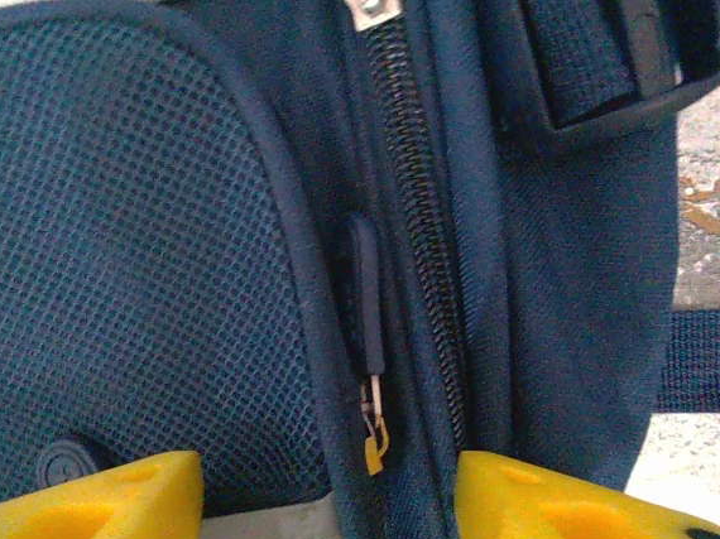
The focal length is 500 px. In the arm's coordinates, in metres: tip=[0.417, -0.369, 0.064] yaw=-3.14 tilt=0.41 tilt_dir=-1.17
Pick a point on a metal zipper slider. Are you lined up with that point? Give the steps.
Metal zipper slider: at (379, 11)
Where the gripper would land: (322, 476)
Offset right in the image ≈ 0.009 m
Offset up in the image ≈ 0.090 m
Image right, in the arm's axes = (cos(yaw), sin(yaw)) = (cos(-3.14), sin(-3.14)) = (-1.000, -0.002)
Image up, in the arm's axes = (-sin(yaw), cos(yaw)) = (0.002, -1.000)
Move = offset right * image right + offset up * image up = 0.009 * (-1.000, -0.002) + 0.090 * (0.002, -1.000) = (-0.009, -0.090) m
New position = tip + move = (0.417, -0.369) + (-0.009, -0.090) = (0.408, -0.459) m
Length of the move = sqrt((-0.009)^2 + (-0.090)^2) = 0.090 m
Lined up (within 0.02 m)? 0.090 >= 0.02, so no
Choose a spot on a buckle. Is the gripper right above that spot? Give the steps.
Buckle: at (516, 81)
Where the gripper would land: (322, 476)
Offset right in the image ≈ 0.036 m
Offset up in the image ≈ 0.075 m
Image right, in the arm's axes = (cos(yaw), sin(yaw)) = (cos(-3.14), sin(-3.14)) = (-1.000, -0.002)
Image up, in the arm's axes = (-sin(yaw), cos(yaw)) = (0.002, -1.000)
Move = offset right * image right + offset up * image up = 0.036 * (-1.000, -0.002) + 0.075 * (0.002, -1.000) = (-0.036, -0.075) m
New position = tip + move = (0.417, -0.369) + (-0.036, -0.075) = (0.381, -0.444) m
Length of the move = sqrt((-0.036)^2 + (-0.075)^2) = 0.083 m
Lined up (within 0.02 m)? 0.083 >= 0.02, so no
